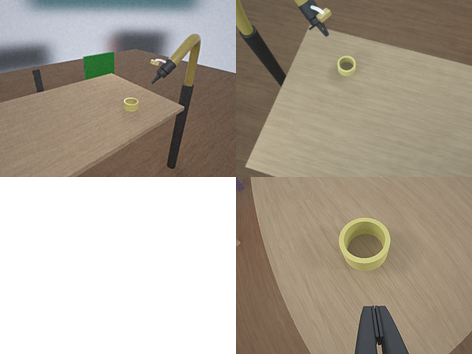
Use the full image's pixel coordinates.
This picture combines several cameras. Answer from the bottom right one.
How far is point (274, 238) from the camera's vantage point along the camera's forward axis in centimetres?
34.5

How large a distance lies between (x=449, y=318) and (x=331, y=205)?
0.38m

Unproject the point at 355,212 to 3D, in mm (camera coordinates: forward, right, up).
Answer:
(339, 5, 128)

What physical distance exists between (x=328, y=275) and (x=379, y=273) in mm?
102

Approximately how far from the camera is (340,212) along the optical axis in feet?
1.13

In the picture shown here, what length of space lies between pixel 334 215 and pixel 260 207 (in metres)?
0.28

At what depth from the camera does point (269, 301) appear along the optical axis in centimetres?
127.1

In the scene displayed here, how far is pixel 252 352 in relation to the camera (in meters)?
1.11

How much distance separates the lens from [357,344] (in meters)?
0.08

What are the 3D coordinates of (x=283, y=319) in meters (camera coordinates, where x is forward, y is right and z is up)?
(1.202, -0.653, -0.509)

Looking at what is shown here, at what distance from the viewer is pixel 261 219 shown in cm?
37.7

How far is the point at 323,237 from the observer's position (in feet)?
1.07

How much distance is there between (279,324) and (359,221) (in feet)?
4.37

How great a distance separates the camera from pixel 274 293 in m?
1.29

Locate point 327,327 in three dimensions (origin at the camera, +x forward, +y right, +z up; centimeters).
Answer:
(26.4, -5.0, -12.2)

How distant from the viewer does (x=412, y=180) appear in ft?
1.18
